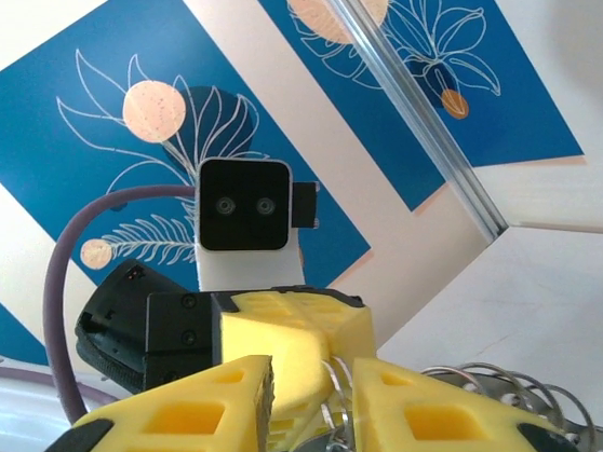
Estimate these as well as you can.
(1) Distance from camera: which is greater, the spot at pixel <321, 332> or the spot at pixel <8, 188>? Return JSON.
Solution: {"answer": "spot at pixel <8, 188>"}
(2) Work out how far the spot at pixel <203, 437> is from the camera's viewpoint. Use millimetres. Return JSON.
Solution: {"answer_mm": 61}
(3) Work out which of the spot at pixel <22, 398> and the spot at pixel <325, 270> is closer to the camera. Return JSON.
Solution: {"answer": "spot at pixel <22, 398>"}
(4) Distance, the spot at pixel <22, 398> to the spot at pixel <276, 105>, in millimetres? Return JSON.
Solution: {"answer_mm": 589}
